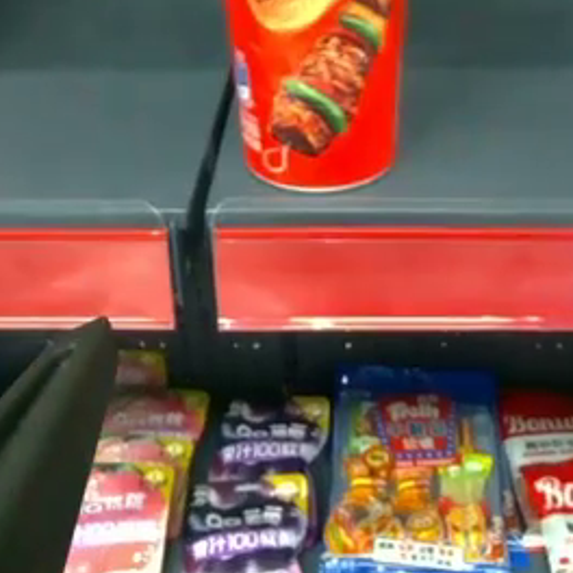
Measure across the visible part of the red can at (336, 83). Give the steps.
True size ~ 6.1 cm
Endpoints: (237, 83), (398, 83)
Size in pixels = 398 - 237 = 161 px
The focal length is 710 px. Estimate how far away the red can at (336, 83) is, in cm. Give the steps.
Distance = focal length * true size / size in pixels = 710 * 6.1 / 161 = 26.9 cm
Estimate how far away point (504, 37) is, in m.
0.40
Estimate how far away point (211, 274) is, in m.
0.29
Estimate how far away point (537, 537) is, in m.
0.63
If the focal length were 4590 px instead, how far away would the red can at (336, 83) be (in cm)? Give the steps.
Distance = focal length * true size / size in pixels = 4590 * 6.1 / 161 = 173.9 cm
